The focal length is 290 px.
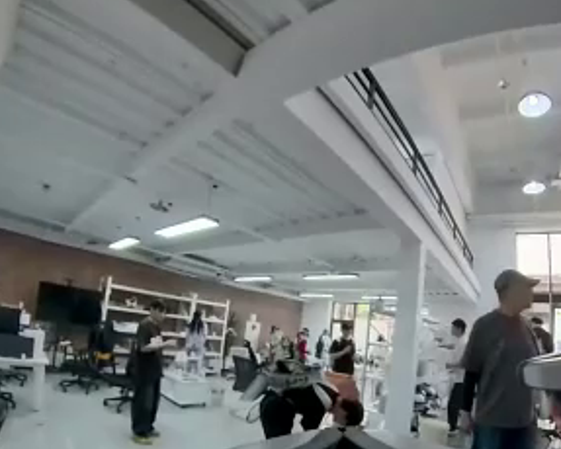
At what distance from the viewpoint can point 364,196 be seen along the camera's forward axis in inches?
94.23

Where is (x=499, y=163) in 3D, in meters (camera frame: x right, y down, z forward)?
(5.364, -1.794, 6.268)

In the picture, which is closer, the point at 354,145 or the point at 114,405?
the point at 354,145

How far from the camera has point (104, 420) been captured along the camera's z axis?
320.2 cm

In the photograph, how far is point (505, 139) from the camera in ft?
18.115

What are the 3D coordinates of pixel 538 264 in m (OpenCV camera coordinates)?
(6.890, 0.796, 6.095)

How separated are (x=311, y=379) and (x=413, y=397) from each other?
4.968 feet

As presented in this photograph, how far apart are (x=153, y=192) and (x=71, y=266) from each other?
300.4cm

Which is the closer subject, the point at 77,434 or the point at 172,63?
the point at 172,63

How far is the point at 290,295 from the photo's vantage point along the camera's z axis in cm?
616.8

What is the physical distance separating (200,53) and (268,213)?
8.580ft

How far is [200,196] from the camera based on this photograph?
3.601m

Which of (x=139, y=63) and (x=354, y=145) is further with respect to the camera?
(x=354, y=145)

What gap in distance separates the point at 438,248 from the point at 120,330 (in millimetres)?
5906

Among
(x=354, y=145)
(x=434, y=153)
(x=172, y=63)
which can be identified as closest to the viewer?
(x=172, y=63)

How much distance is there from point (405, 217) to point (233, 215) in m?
2.295

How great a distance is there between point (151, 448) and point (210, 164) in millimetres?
3131

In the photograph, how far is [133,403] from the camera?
2906mm

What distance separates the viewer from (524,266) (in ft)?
20.675

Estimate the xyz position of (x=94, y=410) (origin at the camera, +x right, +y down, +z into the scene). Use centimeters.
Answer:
(-276.9, 247.3, 344.0)

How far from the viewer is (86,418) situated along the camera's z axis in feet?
10.302

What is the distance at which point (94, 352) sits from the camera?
4596mm

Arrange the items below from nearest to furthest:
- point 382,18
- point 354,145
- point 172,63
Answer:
point 382,18
point 172,63
point 354,145
